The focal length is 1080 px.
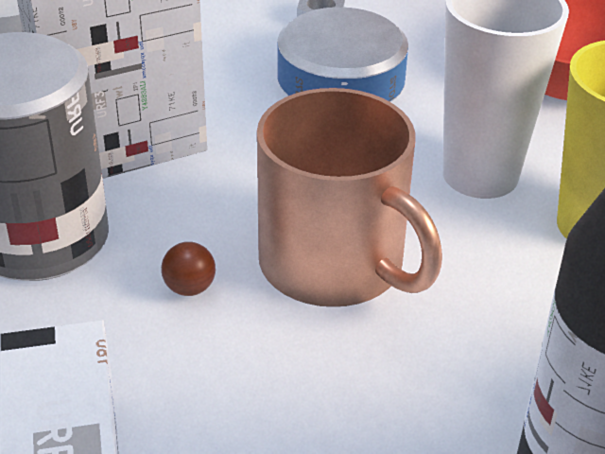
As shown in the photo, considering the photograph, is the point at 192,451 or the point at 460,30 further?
the point at 460,30

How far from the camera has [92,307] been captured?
55.5 cm

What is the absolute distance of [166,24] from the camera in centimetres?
59.2

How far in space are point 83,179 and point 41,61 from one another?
6.1cm

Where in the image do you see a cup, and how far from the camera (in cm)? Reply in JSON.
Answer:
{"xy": [494, 88], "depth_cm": 57.2}

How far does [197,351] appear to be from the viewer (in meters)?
0.53

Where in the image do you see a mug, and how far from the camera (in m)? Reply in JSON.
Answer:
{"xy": [339, 217], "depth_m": 0.519}

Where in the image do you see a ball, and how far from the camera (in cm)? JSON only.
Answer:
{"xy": [188, 269], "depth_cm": 54.4}

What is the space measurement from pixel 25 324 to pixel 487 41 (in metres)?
0.28

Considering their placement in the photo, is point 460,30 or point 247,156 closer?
point 460,30

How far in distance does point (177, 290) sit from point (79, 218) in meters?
0.06

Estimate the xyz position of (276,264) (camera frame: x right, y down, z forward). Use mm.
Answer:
(-13, 19, 556)

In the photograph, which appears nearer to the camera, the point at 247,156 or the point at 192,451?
the point at 192,451

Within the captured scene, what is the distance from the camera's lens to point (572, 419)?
40.6 centimetres

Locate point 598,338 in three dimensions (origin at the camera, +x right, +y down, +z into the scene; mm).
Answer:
(104, 39, 376)

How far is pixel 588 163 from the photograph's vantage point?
0.56 meters

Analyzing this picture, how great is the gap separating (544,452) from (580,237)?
0.10m

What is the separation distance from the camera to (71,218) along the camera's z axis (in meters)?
0.55

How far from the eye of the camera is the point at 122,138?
624 millimetres

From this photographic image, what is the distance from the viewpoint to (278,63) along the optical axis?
2.303 ft

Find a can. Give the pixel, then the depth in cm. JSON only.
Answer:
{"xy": [23, 153], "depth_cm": 51.2}
